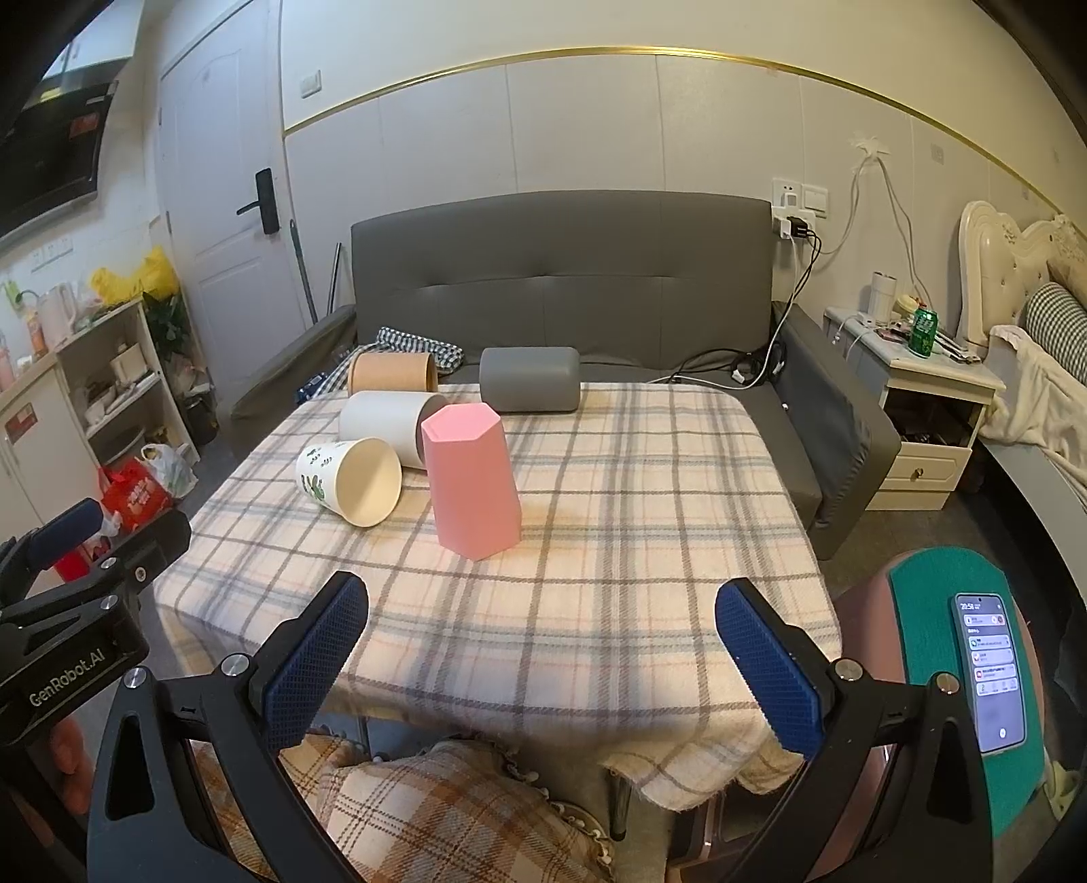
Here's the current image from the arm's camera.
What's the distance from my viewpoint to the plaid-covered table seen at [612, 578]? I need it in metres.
0.269 metres
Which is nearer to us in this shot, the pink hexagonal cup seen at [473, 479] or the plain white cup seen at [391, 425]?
The pink hexagonal cup
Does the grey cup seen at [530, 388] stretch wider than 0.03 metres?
Yes
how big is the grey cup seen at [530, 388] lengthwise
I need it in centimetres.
10.4 centimetres
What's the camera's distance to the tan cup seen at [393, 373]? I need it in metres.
0.419 metres
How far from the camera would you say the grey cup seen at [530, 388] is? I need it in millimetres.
426 millimetres
